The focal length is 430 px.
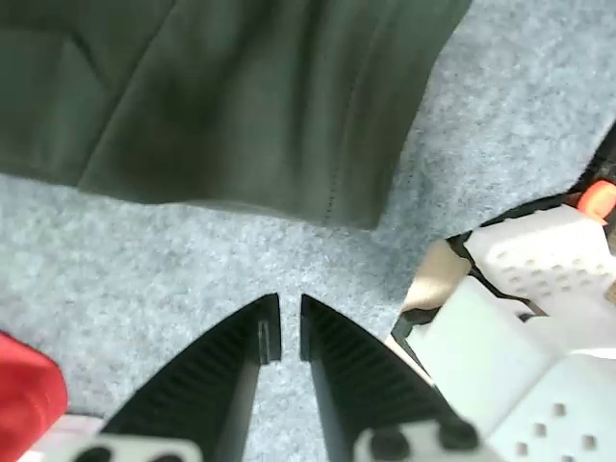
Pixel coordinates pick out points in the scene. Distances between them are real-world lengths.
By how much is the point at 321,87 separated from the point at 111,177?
7.4cm

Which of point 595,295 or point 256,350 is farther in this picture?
point 595,295

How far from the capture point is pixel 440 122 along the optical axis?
0.162 m

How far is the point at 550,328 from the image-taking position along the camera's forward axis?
16.1cm

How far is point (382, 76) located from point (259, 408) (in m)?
0.158

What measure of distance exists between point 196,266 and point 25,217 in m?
0.056

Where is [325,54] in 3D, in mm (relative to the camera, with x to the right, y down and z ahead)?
(6, -56, 138)

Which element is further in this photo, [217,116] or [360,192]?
[360,192]

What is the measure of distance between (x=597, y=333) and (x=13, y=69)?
0.723 ft

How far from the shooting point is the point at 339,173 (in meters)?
0.161

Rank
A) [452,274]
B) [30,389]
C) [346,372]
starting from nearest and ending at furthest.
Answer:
[346,372], [30,389], [452,274]

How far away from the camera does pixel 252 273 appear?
0.560 ft

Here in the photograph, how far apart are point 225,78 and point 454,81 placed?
0.081 metres

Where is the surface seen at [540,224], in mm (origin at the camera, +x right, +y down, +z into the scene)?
(100, -3, 187)

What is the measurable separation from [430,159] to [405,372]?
0.097 m

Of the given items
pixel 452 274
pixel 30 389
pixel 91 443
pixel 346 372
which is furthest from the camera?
pixel 452 274

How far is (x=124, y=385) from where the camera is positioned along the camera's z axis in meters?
0.180

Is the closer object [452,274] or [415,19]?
[415,19]

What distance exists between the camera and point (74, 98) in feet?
0.410

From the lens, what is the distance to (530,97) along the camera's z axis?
16.7 centimetres

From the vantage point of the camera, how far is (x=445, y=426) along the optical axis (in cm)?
7.8

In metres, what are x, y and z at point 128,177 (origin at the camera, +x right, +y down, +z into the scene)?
(-0.057, -0.017, 0.139)

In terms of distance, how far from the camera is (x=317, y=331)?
115mm
